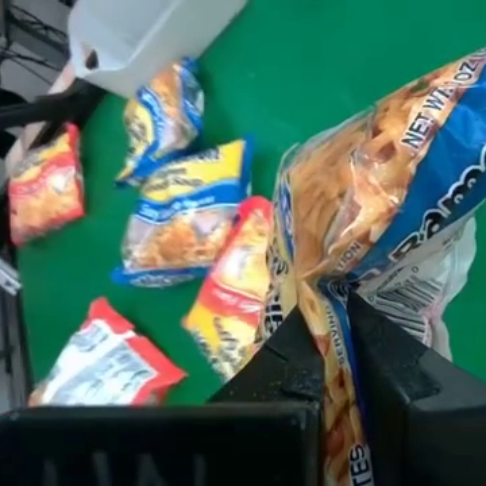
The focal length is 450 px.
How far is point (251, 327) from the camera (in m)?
0.26
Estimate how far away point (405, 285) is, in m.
0.11
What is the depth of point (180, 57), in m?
0.45
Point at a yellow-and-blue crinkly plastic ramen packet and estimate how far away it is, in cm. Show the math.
Location: (195, 189)
Edge pixels: (148, 285), (214, 149)
Apparent size = √((214 − 148)² + (285 − 149)²) = 151 px
Real size ≈ 12.5 cm
Distance from the camera = focal length × real size ÷ apparent size = 450 × 12.5 ÷ 151 = 37.3 cm
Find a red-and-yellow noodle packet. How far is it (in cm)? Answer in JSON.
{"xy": [222, 321], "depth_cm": 27.7}
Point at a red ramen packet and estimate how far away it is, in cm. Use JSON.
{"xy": [114, 370], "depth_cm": 34.5}
